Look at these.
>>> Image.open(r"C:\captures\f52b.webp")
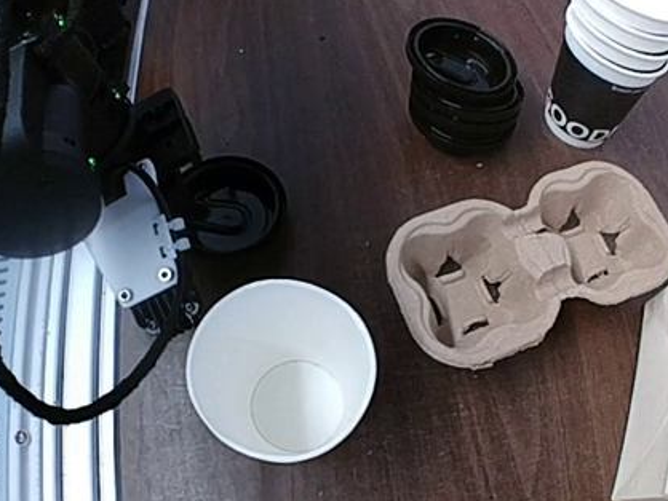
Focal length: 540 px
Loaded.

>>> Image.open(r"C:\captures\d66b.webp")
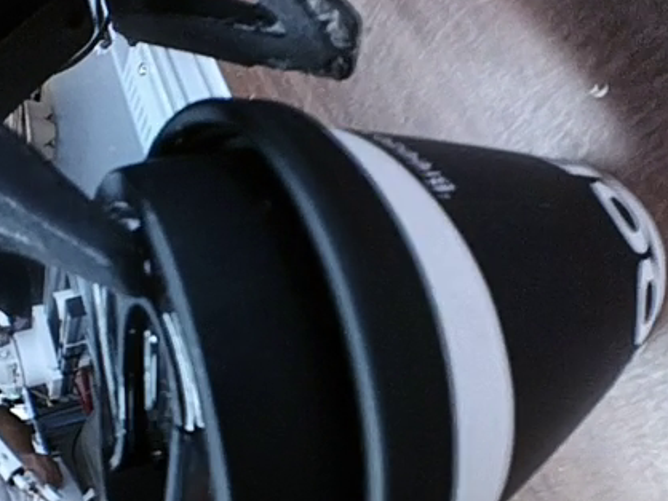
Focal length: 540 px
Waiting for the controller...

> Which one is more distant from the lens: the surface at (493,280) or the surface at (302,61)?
I'd go with the surface at (302,61).
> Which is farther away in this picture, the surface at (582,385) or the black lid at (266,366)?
The surface at (582,385) is more distant.
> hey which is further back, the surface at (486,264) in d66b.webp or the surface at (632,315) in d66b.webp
The surface at (632,315) in d66b.webp is further away.
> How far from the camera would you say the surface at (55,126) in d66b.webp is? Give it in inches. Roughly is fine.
Depth: 26 in.
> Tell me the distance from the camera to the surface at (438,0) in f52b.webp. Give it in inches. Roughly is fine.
Roughly 21 in from the viewpoint.
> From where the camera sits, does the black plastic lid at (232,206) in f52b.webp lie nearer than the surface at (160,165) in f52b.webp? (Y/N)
N
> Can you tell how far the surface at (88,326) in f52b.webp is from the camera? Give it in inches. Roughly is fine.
I'd say 14 in.
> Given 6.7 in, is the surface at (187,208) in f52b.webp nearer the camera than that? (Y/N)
N
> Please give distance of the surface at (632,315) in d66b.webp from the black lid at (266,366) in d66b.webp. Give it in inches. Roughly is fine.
3 in or so.
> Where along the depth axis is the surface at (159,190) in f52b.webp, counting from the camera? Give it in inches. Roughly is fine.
That's 11 in.
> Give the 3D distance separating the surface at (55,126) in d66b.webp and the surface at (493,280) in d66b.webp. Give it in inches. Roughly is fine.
Estimated: 29 in.
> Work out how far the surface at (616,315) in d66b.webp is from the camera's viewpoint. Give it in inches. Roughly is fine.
About 4 in.
